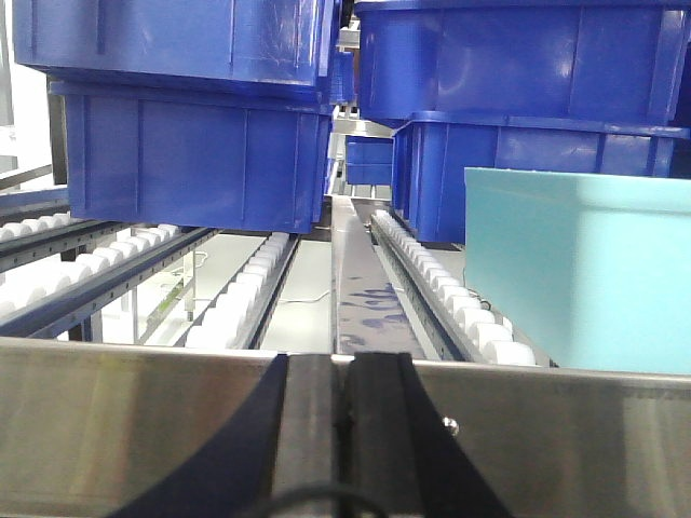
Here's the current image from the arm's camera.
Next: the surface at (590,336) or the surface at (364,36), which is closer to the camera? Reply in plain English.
The closer one is the surface at (590,336).

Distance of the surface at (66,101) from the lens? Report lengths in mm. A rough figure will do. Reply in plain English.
The depth is 662 mm.

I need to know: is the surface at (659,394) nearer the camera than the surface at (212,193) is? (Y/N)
Y

